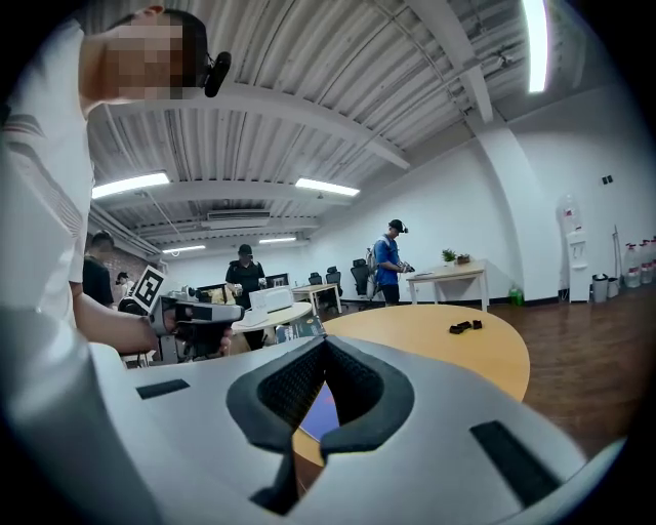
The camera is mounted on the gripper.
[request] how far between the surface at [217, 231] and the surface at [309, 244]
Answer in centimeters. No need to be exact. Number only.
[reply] 320
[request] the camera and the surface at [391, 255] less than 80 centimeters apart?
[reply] no
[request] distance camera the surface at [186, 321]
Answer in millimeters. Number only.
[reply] 180
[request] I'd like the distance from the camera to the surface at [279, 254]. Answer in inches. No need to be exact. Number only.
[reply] 209
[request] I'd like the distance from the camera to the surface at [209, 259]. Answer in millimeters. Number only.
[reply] 4540
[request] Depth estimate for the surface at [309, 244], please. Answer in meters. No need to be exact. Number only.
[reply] 5.93
